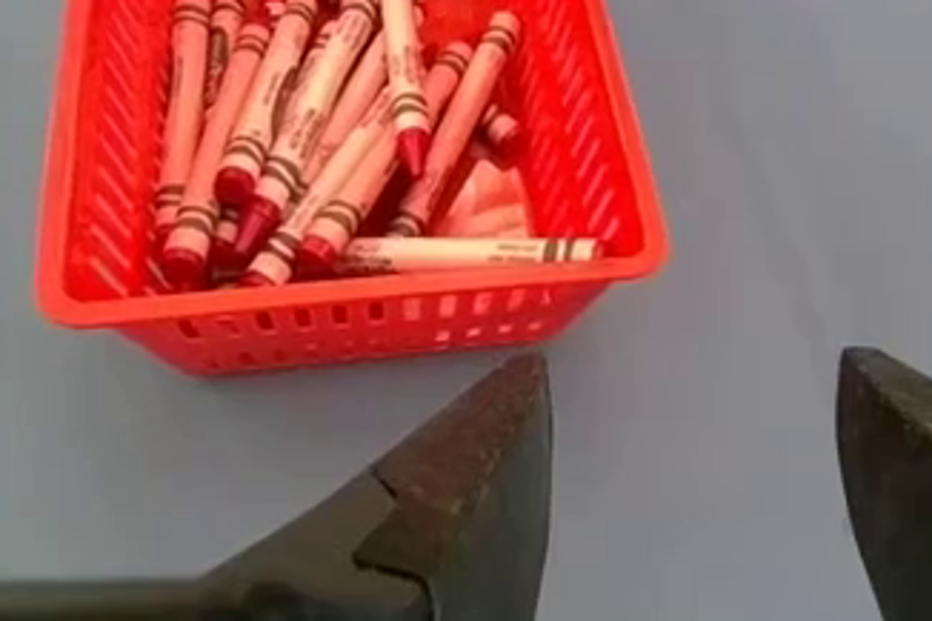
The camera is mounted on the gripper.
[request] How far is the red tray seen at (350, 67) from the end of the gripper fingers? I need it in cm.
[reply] 16.2 cm
